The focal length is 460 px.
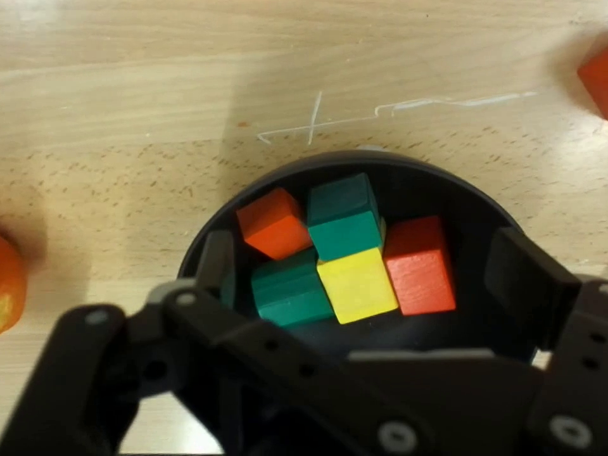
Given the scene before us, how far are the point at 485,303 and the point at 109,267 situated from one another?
0.223m

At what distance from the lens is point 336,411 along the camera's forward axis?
7.0 cm

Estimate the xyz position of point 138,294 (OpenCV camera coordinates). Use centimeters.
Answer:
(-10.7, 4.3, 29.8)

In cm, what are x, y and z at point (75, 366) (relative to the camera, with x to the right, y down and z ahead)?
(-4.4, 2.6, 8.7)

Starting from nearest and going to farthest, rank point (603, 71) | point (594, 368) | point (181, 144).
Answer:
point (594, 368) < point (603, 71) < point (181, 144)

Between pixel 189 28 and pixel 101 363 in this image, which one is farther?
pixel 189 28

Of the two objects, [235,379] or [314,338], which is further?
[314,338]

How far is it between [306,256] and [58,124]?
0.153 meters

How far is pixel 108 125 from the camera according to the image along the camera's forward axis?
0.248 m

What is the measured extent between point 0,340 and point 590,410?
36.6 centimetres

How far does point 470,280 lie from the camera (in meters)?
0.249

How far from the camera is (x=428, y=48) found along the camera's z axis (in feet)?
0.730

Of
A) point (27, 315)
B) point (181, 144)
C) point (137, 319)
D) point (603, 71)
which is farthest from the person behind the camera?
point (27, 315)

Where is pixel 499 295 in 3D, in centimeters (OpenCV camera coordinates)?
(6.5, 2.2, 15.7)

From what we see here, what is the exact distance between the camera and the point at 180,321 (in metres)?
0.104

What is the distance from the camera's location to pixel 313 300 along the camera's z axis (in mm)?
233

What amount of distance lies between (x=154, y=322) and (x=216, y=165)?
0.156m

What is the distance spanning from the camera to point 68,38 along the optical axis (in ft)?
0.756

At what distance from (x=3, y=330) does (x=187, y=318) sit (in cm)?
22.1

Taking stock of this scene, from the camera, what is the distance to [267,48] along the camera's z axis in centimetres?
22.7

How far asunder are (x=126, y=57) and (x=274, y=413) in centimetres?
21.0

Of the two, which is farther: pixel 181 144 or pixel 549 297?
pixel 181 144

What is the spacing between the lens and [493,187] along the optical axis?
25.1cm
